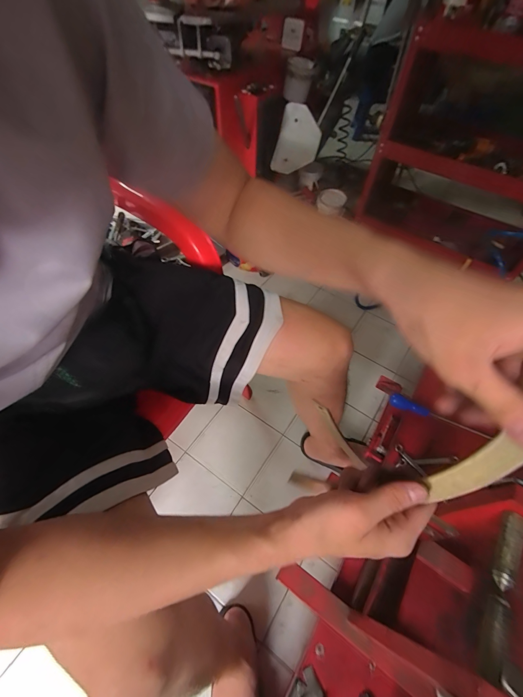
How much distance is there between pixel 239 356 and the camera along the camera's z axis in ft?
1.461

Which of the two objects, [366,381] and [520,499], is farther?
[366,381]

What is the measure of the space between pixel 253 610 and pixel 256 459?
32.1cm

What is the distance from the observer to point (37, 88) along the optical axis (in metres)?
0.150

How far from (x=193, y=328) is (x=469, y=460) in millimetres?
384

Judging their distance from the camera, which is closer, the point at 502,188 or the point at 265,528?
the point at 265,528

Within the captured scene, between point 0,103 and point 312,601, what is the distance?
0.689m

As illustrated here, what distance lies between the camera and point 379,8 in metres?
1.809

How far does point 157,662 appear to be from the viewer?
0.263m

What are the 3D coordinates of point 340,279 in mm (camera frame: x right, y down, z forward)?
(66, -58, 252)

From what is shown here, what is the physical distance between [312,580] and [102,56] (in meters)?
0.698

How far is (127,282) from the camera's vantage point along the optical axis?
45.7 centimetres

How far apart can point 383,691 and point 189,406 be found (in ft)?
1.771

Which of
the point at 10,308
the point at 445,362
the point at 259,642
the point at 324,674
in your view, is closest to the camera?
the point at 445,362

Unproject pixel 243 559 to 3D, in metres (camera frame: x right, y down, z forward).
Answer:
(-0.014, 0.168, 0.241)

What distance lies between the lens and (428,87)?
1.117m

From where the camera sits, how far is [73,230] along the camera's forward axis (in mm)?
206

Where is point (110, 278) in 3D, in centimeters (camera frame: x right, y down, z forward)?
(-22.9, -10.6, 45.6)

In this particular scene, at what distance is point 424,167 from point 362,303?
0.504 m

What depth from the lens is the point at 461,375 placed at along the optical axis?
175 mm

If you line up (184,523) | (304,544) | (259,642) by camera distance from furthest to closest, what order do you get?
(259,642), (184,523), (304,544)

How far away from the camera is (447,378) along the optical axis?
18.1 cm

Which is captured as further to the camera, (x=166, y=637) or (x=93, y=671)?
(x=166, y=637)
